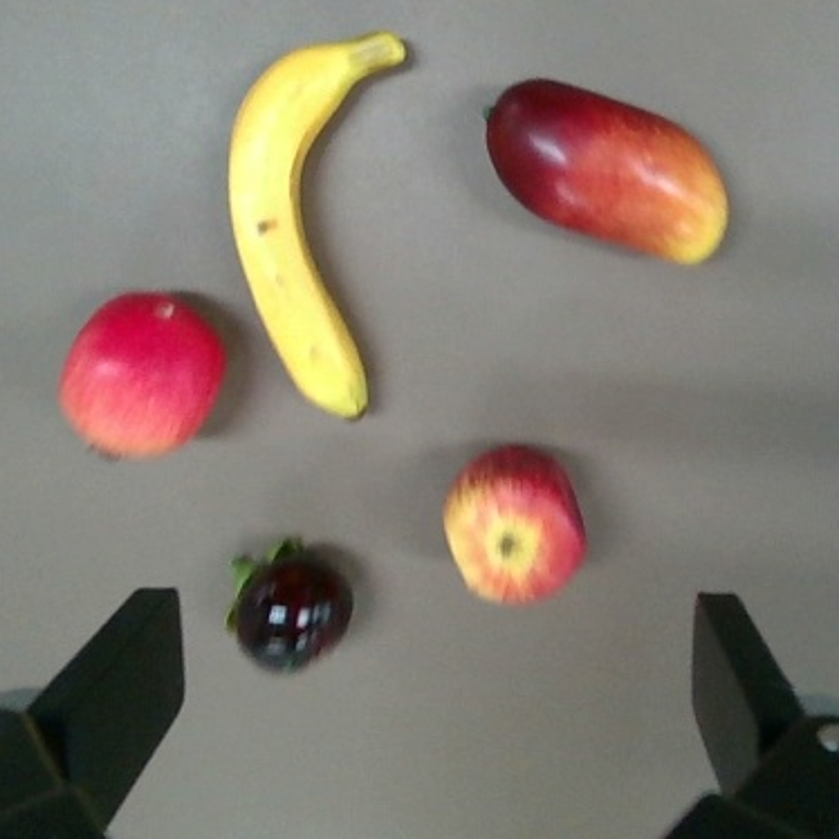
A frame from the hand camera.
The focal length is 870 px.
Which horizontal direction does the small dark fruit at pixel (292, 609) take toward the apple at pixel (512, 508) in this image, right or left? Right.
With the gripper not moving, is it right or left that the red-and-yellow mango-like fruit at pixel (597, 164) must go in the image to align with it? Left.
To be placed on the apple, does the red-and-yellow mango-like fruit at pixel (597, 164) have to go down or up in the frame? Down.
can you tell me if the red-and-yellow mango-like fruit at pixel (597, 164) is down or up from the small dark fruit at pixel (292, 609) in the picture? Up.
